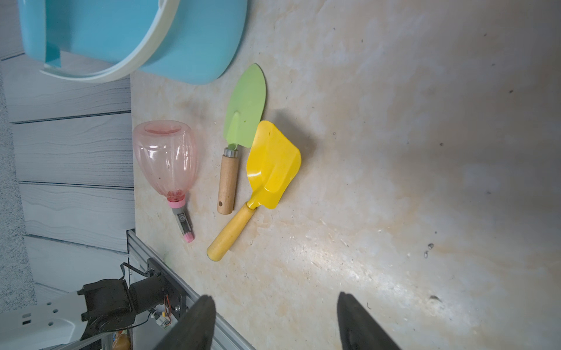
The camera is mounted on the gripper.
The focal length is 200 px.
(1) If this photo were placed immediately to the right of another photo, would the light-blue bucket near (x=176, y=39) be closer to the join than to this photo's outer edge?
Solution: yes
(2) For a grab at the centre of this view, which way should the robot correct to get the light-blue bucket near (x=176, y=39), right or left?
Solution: left
